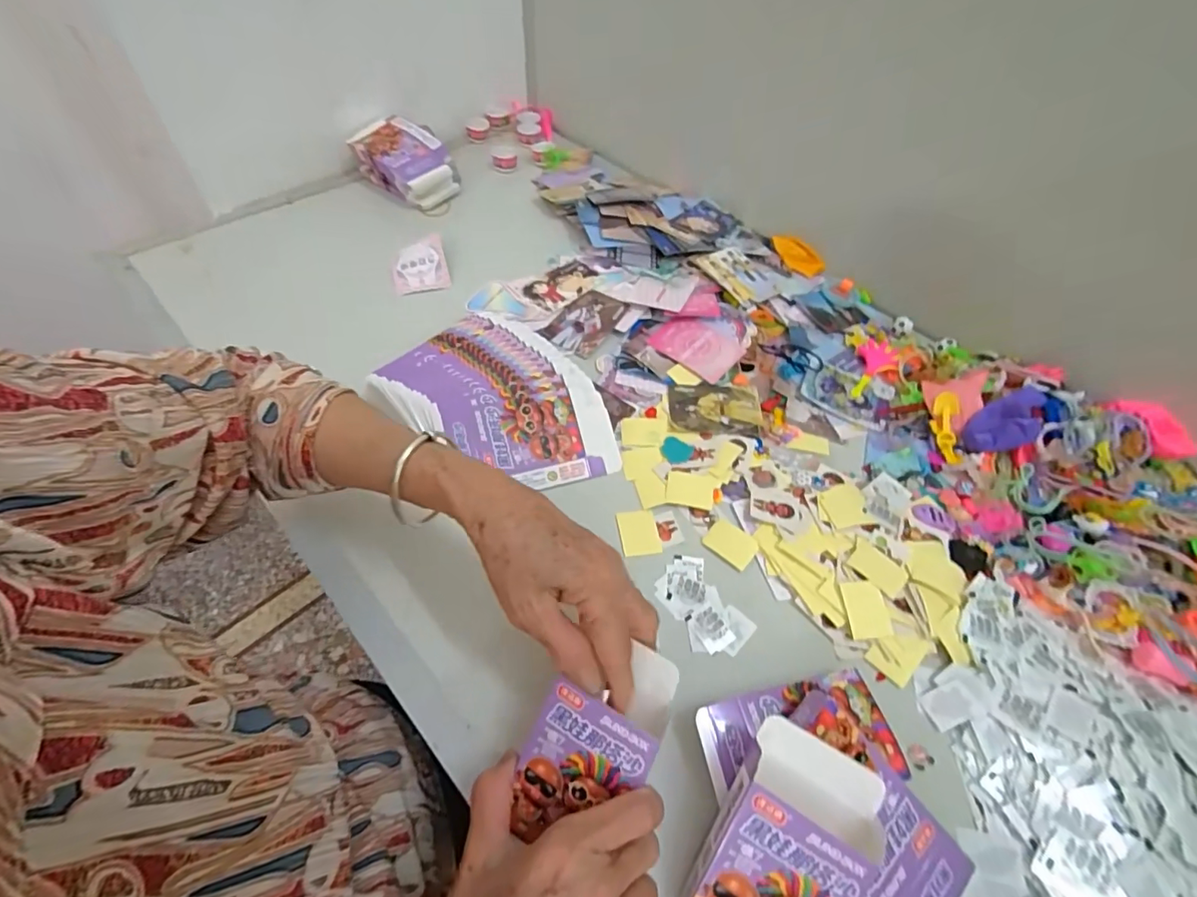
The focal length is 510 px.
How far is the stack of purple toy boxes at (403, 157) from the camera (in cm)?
69.0
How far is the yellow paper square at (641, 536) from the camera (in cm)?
42.1
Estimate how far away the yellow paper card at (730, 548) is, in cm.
41.7
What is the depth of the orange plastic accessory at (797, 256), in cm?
63.1
